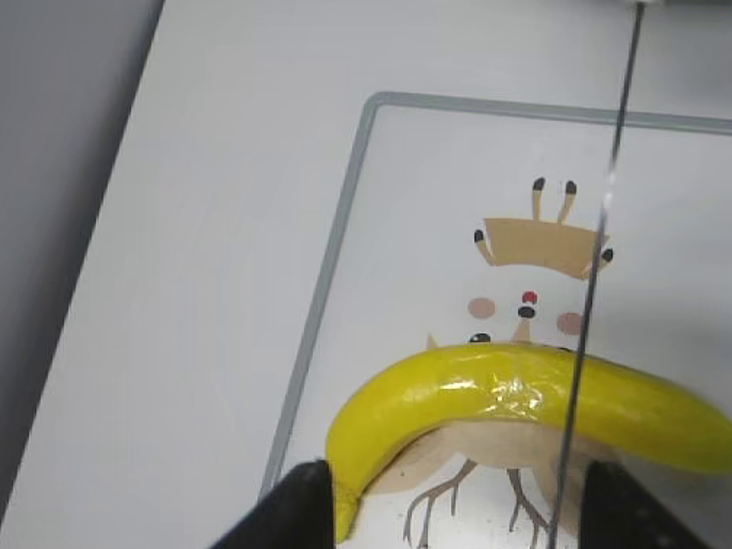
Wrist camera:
The thin blade at pixel (579, 360) sits toward which compass direction, east or west, if this photo was taken with the camera level and looking south?
west
To tow the thin blade at pixel (579, 360) over to the banana at pixel (454, 399), which way should the robot drag it, right or left?
left
